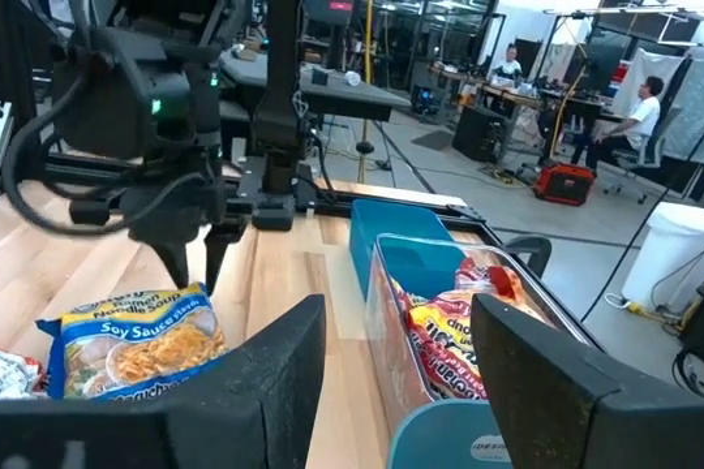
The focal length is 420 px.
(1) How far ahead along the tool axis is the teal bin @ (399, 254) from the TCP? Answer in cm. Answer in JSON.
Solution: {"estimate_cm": 33.5}
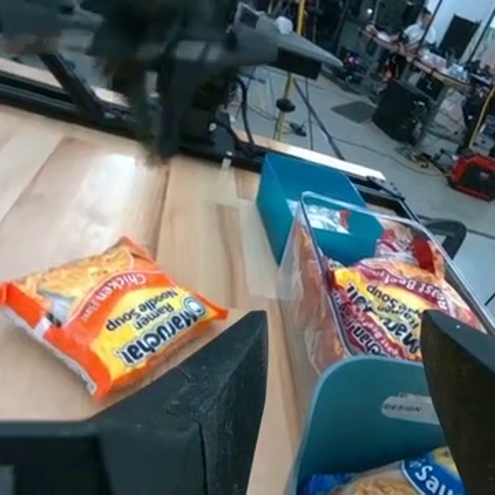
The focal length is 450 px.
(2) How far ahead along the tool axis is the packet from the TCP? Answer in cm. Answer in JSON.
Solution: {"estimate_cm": 17.4}
